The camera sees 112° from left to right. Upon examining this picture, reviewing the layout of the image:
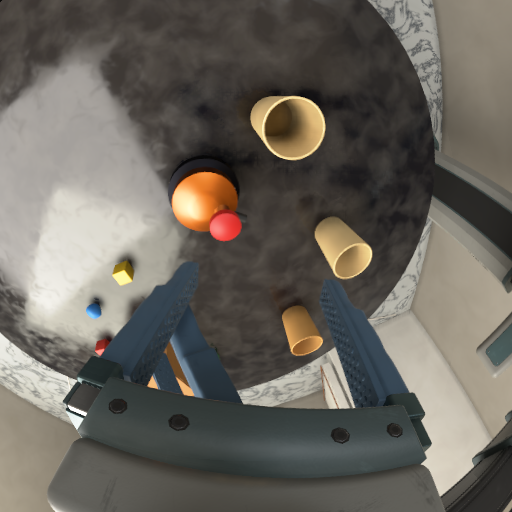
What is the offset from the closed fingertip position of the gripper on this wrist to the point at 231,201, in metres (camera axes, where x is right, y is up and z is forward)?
(-0.034, 0.086, 0.158)

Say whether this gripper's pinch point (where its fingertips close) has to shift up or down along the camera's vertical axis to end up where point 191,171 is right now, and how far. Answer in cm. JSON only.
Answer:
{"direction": "up", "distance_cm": 12.2}

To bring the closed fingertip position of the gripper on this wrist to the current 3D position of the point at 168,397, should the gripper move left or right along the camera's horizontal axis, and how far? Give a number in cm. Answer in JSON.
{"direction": "left", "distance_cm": 2.4}

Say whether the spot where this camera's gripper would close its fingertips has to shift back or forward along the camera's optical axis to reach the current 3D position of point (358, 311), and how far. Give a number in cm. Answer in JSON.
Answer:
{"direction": "back", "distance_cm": 4.1}

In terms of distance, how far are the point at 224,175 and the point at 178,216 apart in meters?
0.08

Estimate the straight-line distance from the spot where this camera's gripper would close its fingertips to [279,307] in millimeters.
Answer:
407

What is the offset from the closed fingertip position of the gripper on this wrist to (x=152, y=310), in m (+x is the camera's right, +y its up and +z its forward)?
(-0.047, -0.006, -0.063)

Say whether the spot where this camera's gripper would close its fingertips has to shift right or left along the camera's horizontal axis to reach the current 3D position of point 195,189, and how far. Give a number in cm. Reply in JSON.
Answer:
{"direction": "left", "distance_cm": 7.5}

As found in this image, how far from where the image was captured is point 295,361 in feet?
2.43

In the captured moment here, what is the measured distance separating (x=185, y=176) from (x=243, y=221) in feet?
0.30

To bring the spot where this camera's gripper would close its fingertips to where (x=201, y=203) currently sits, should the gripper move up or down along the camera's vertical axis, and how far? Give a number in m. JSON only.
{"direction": "up", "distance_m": 0.081}

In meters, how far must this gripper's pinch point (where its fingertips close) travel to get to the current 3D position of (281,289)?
0.36

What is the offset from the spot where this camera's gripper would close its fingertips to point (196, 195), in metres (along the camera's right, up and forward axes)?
(-0.074, 0.090, 0.135)

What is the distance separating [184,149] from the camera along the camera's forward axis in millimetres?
321

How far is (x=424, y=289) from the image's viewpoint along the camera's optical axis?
76.25 inches

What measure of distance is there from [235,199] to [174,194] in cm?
7.8

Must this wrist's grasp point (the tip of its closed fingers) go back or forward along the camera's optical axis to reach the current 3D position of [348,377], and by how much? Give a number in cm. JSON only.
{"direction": "back", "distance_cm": 6.9}

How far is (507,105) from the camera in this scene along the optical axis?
64.1cm

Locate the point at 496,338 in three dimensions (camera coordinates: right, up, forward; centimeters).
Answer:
(50.7, -17.4, 36.6)

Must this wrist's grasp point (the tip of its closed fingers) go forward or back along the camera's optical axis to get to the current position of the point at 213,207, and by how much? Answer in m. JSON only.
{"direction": "forward", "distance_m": 0.149}
